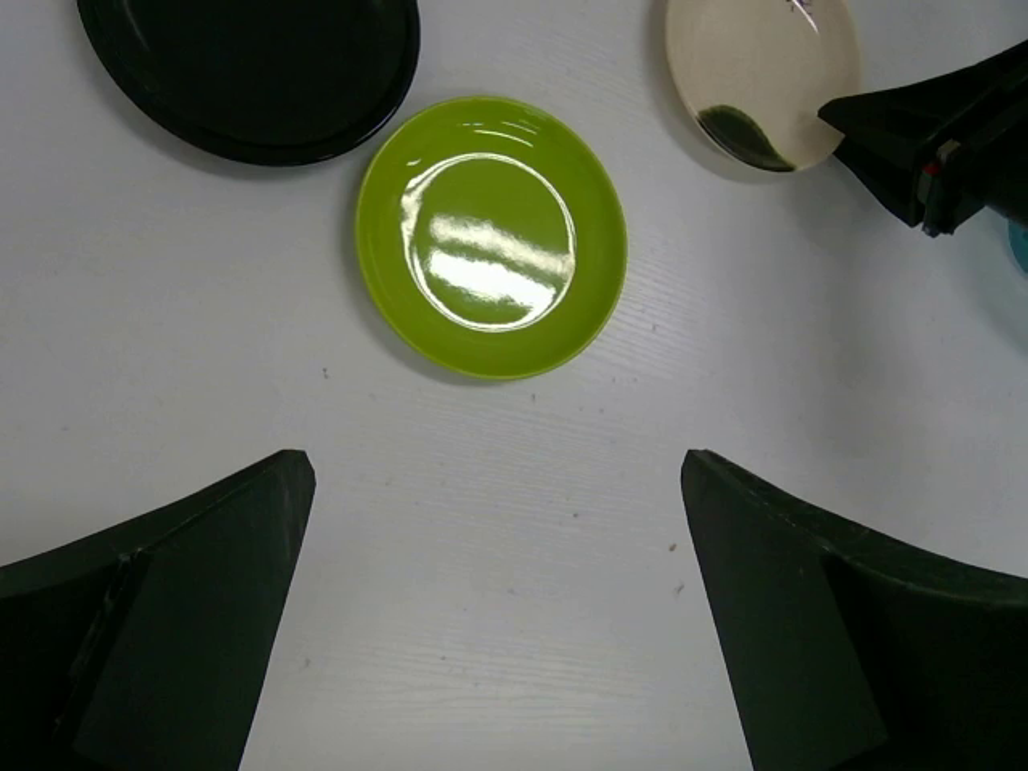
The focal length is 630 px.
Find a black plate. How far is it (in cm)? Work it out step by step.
Pixel: (259, 81)
Endpoints: (118, 82), (410, 82)
Size in pixels = 410 - 118 = 292 px
Actual size ≈ 13.1 cm
Depth = focal length * actual size / size in pixels = 630 * 13.1 / 292 = 28.3 cm
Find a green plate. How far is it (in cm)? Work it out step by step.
Pixel: (493, 241)
Endpoints: (491, 98), (491, 378)
Size in pixels = 378 - 98 = 280 px
Actual size ≈ 14.9 cm
Depth = focal length * actual size / size in pixels = 630 * 14.9 / 280 = 33.5 cm
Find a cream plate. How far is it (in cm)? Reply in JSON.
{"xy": [758, 65], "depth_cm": 40.6}
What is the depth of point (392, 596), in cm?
33.2
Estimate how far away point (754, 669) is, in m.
0.109
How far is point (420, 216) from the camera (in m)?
0.330
